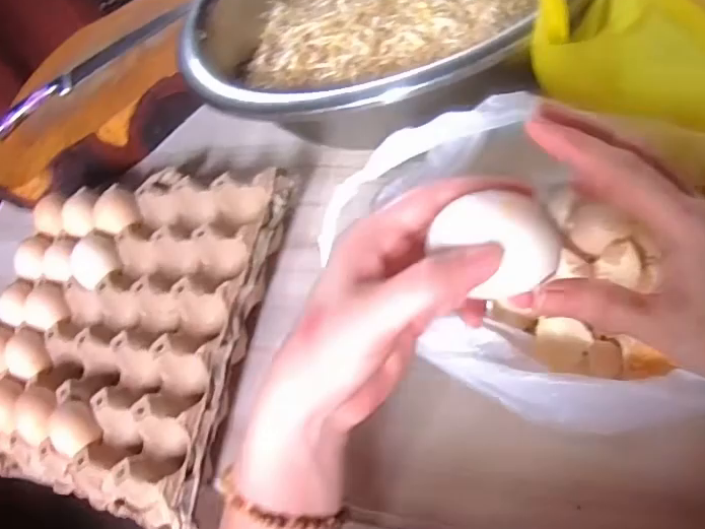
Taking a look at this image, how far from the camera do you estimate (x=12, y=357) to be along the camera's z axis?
501 mm

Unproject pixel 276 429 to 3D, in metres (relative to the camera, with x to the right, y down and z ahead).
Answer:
(-0.036, 0.073, 0.275)

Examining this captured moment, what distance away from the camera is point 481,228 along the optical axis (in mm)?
249

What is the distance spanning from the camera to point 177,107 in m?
0.680

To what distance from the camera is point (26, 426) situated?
459 millimetres

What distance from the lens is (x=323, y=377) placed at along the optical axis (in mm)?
259

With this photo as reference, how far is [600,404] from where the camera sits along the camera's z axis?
1.043 feet

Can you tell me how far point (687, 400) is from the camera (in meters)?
0.292

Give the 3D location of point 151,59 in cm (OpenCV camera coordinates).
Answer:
(-24.9, -24.3, 68.9)

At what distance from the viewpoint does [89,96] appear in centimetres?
68.6

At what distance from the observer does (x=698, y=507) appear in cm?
28.5
